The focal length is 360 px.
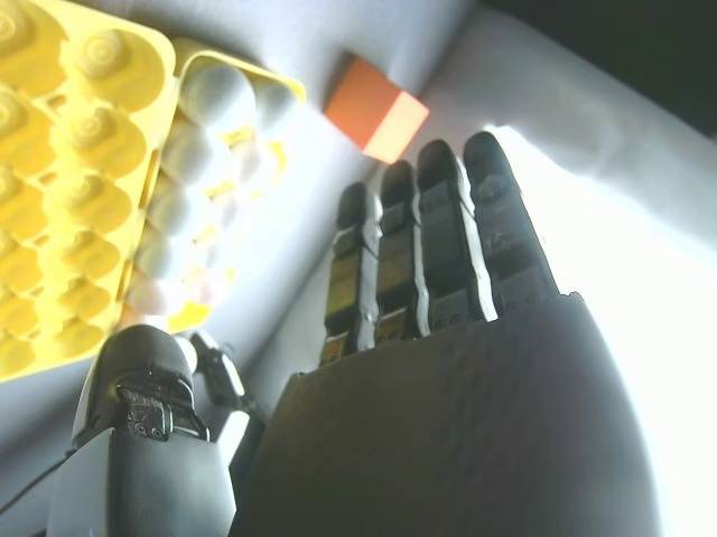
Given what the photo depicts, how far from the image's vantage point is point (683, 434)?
0.466 metres

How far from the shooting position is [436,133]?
1.821 feet

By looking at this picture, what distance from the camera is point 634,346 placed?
1.606 ft

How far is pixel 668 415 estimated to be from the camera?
1.561 ft
